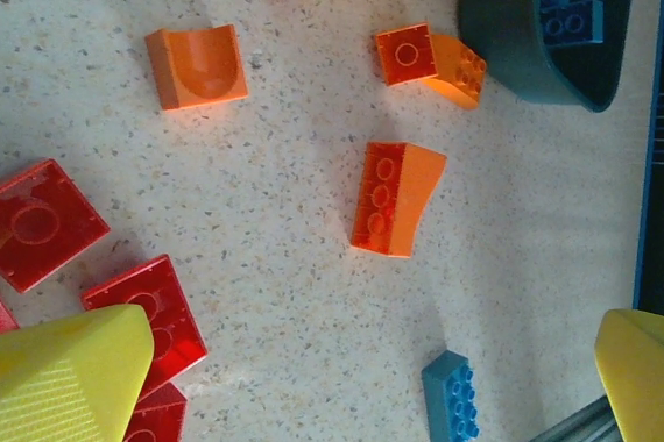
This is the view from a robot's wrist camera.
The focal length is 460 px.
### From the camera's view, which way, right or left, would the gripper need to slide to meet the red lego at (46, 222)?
left

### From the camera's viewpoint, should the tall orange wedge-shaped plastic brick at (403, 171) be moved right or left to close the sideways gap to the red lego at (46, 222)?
left

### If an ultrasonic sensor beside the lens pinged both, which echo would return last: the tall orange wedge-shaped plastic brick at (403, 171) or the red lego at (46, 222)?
the tall orange wedge-shaped plastic brick

